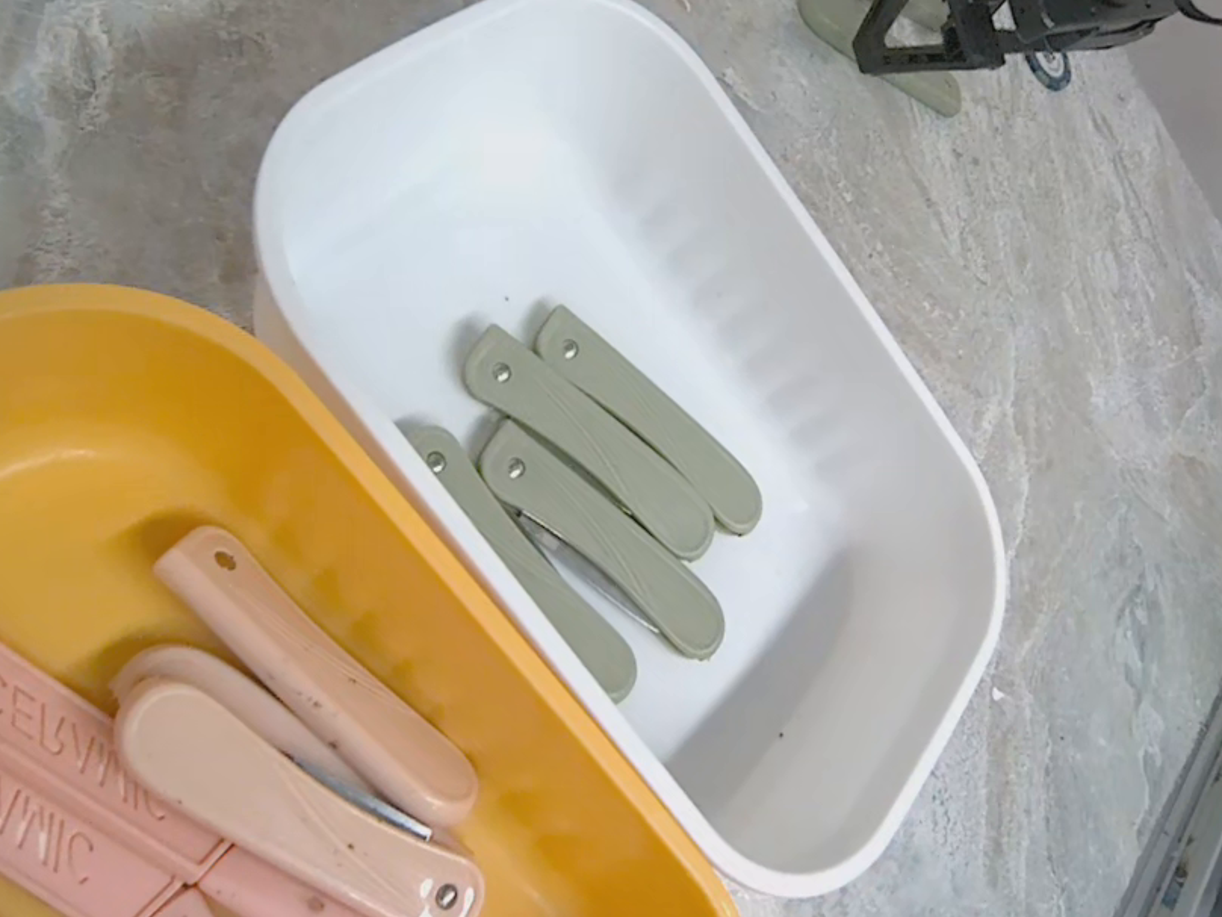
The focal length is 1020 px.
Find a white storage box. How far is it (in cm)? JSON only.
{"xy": [976, 527], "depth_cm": 34.5}
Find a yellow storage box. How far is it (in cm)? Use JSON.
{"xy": [77, 304], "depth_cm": 20.4}
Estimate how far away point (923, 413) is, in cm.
34.3
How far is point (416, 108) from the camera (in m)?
0.302
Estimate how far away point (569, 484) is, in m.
0.316
